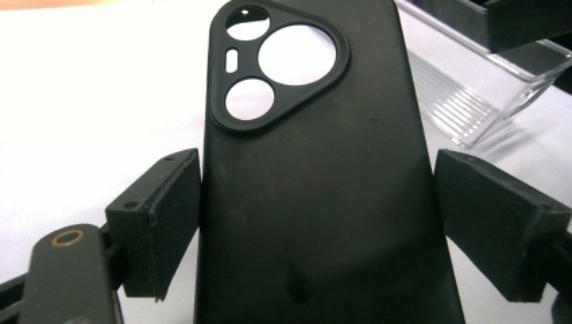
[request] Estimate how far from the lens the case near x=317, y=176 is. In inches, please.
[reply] approx. 3.5 in
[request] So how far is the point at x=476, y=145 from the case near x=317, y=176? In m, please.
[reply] approx. 0.241 m
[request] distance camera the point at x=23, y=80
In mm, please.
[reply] approx. 225 mm
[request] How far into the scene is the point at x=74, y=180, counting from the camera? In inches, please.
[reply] approx. 6.9 in
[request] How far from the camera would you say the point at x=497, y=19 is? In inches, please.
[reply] approx. 5.2 in
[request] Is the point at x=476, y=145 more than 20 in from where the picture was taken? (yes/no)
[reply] no
